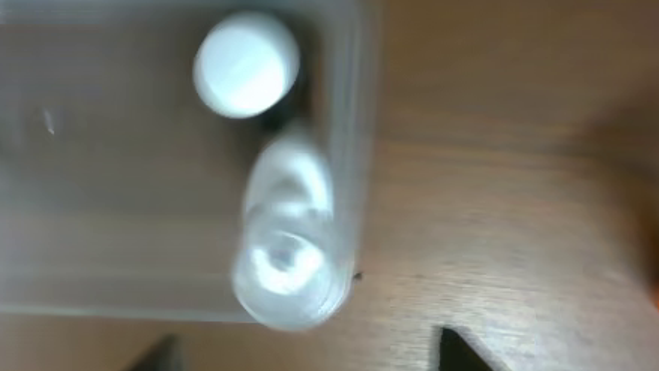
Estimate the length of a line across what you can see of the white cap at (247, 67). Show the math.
Actual size ≈ 3.0 cm
Endpoints: (211, 31), (278, 98)
Size in the image = √((278 - 211)² + (98 - 31)²) = 95 px
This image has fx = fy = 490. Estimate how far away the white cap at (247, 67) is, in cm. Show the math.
Distance from the camera = focal length × actual size / size in the image = 490 × 3.0 / 95 = 15.5 cm
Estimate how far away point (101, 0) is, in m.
0.265
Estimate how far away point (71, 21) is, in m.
0.268
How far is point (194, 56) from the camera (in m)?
0.272
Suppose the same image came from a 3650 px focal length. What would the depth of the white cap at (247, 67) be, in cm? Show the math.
Distance from the camera = focal length × actual size / size in the image = 3650 × 3.0 / 95 = 115.3 cm
